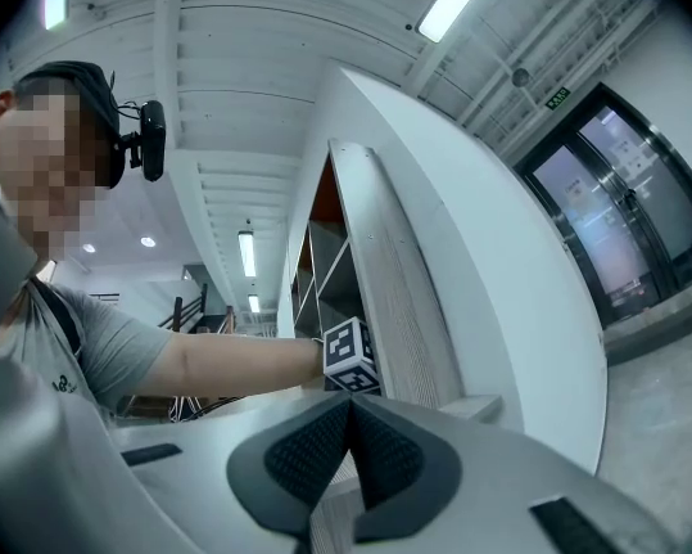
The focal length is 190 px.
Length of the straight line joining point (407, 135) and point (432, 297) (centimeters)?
Roughly 43.9 centimeters.
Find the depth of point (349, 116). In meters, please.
Point (349, 116) sits about 0.738 meters away.
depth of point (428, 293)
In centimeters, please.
Maybe 30.2 centimeters.
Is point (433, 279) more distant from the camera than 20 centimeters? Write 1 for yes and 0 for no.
1
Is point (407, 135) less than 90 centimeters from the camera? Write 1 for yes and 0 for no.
1
